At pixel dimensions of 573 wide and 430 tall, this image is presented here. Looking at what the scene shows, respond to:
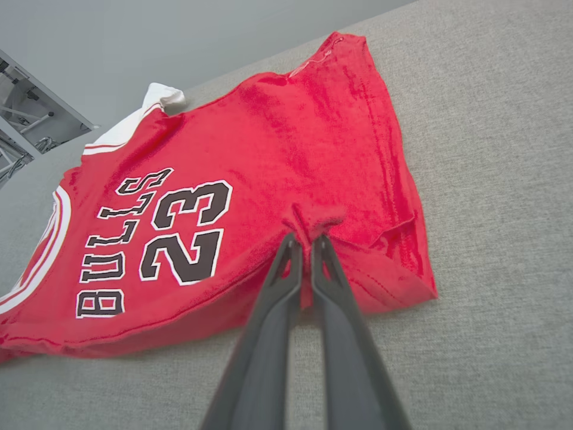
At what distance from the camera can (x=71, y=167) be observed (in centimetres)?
43.5

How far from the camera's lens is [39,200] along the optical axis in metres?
0.426

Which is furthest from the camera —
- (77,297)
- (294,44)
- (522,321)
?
(294,44)

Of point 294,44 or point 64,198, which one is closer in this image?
point 64,198

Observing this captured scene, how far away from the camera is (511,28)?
23.0cm

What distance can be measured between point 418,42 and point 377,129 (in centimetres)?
11.7

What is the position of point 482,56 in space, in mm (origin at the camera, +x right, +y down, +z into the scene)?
(157, -127, 225)

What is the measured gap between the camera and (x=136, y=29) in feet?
1.894

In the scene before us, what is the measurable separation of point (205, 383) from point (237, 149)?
7.56 inches

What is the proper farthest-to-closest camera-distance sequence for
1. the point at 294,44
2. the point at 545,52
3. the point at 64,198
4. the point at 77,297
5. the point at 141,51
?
the point at 141,51 > the point at 294,44 > the point at 64,198 > the point at 77,297 > the point at 545,52

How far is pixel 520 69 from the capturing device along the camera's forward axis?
0.204m

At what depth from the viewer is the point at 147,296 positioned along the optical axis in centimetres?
23.1

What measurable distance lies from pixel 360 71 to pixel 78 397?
1.153ft

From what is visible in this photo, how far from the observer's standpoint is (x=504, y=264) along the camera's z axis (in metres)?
0.150

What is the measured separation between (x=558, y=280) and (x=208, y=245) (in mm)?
217

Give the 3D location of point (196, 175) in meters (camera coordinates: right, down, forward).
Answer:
(-0.086, -0.037, 0.283)

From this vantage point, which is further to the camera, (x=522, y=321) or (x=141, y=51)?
(x=141, y=51)

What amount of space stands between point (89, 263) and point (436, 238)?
11.75 inches

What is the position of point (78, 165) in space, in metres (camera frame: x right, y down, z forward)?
(-0.303, -0.072, 0.429)

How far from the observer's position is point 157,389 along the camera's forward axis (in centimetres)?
20.0

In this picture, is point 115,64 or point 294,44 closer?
point 294,44

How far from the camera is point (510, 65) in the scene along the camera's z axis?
21.0 centimetres

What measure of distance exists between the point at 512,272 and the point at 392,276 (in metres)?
0.063
